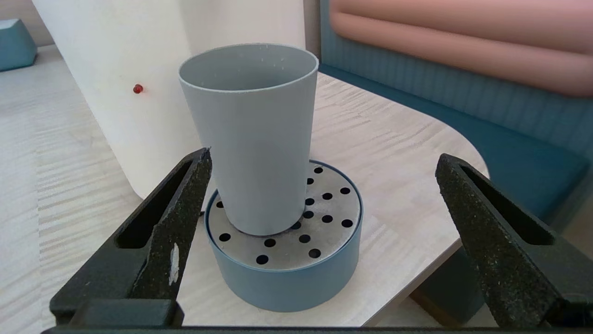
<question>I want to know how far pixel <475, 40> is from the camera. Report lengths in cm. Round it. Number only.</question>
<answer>87</answer>
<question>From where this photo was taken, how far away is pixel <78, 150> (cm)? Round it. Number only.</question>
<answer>41</answer>
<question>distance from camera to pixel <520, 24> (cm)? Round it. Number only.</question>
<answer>76</answer>
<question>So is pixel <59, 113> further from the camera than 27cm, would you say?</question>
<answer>Yes</answer>
